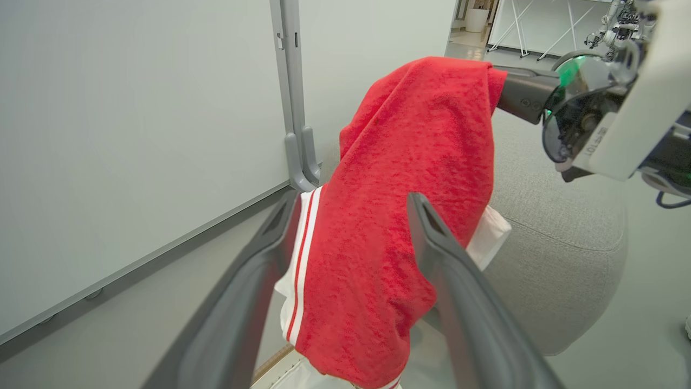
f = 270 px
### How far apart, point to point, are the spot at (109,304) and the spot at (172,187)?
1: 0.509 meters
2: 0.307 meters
2

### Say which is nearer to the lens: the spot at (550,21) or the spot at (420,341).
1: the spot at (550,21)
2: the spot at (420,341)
2

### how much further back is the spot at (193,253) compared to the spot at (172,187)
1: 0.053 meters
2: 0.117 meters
2

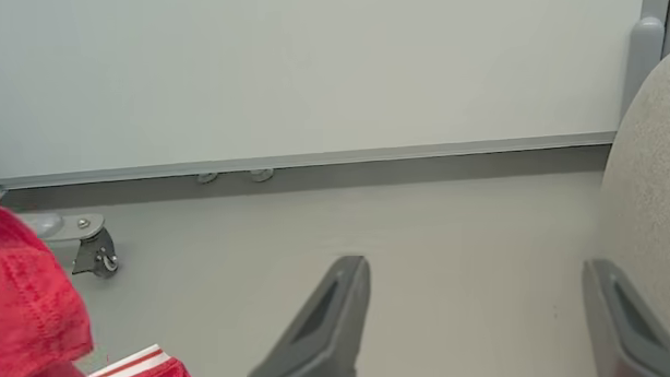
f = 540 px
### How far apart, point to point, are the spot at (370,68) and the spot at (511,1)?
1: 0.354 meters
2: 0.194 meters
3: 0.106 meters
2

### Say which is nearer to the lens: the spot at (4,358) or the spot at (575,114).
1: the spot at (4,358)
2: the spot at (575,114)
1

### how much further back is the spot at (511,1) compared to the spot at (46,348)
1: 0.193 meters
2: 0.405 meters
2

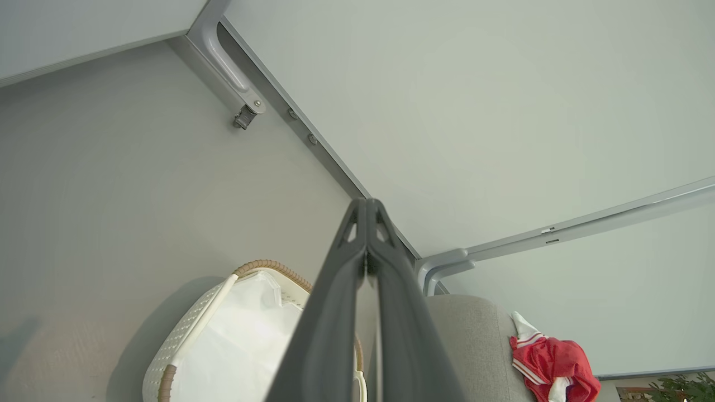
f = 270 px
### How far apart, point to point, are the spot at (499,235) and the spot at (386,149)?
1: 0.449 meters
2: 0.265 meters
1

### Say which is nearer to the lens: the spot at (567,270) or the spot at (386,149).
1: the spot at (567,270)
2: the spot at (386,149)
2

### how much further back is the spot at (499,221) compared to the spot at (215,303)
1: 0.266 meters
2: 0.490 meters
2

